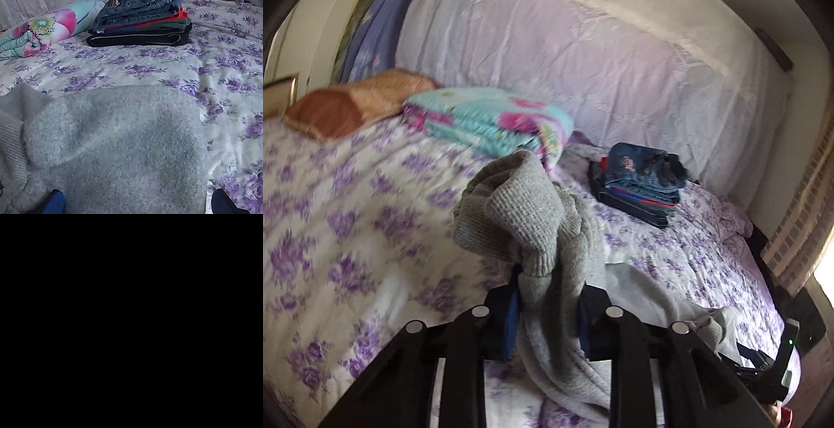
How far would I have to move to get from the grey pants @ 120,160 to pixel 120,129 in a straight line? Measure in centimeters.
About 1.9 centimeters
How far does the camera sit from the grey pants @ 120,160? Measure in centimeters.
About 10.3 centimeters
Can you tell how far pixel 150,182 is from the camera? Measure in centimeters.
About 9.5 centimeters
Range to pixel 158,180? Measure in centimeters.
About 9.6 centimeters
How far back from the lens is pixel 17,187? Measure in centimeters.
About 9.1 centimeters
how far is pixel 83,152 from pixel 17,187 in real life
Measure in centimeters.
About 5.1 centimeters
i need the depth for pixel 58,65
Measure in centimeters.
About 37.6 centimeters
